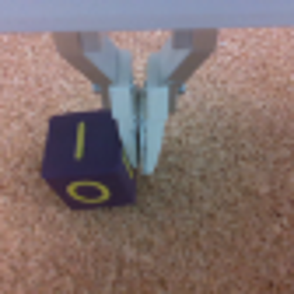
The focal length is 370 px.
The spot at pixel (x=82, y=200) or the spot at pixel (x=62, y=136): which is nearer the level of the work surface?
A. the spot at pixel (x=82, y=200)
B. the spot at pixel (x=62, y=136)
A
